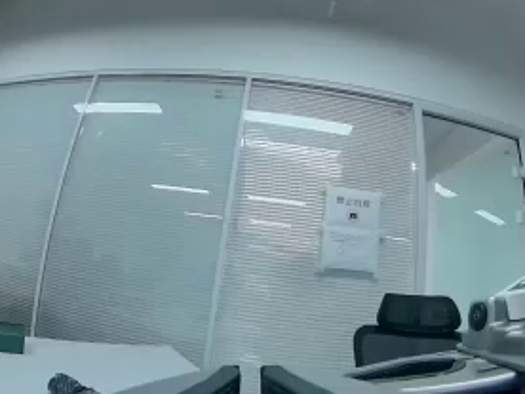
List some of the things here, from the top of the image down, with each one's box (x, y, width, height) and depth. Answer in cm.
1. white paper sign: [321, 187, 61, 87]; 151.9 cm
2. black office chair: [354, 293, 108, 74]; 110.8 cm

